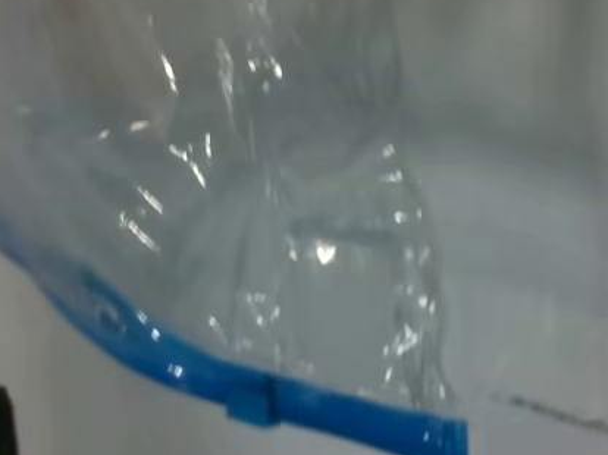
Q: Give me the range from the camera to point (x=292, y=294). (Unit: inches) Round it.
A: 10 inches.
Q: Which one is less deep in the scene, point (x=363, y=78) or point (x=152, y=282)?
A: Point (x=363, y=78).
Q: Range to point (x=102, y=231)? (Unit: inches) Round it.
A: 14 inches.
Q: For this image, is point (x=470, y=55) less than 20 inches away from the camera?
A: Yes.
